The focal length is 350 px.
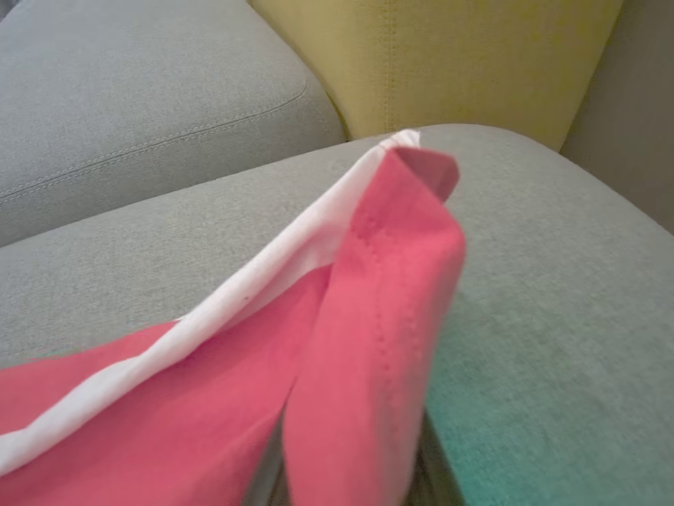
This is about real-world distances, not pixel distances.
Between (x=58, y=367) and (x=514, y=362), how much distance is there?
187 millimetres

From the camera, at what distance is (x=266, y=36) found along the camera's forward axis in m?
0.508

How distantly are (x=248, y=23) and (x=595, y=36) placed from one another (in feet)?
1.497

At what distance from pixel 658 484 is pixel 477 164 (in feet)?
0.642

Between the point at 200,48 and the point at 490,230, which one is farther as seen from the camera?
the point at 200,48

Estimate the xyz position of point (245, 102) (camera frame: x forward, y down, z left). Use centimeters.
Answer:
(41.0, -17.0, 10.3)

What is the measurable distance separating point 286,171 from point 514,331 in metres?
0.184

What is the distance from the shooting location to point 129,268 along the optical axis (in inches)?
7.87

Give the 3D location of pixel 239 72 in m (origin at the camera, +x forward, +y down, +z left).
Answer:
(0.434, -0.215, 0.116)

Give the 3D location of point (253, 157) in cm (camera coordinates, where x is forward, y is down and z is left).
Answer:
(42.2, -11.1, 9.7)

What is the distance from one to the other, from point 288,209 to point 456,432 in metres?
0.155

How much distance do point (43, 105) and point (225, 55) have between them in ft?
0.706

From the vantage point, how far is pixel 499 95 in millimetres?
393

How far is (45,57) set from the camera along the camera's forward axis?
49.7 cm

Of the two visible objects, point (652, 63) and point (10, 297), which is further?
point (652, 63)

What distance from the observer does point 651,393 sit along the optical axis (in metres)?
0.125

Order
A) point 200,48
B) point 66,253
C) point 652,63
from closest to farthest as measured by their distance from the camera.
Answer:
point 66,253, point 652,63, point 200,48

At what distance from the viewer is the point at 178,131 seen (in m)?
0.391

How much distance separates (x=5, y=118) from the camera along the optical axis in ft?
1.319

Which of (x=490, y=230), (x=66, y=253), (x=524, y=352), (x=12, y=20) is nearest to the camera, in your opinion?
(x=524, y=352)

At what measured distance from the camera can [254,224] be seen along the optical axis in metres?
0.214

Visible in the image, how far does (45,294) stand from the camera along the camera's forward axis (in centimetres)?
19.4

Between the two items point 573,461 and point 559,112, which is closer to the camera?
point 573,461
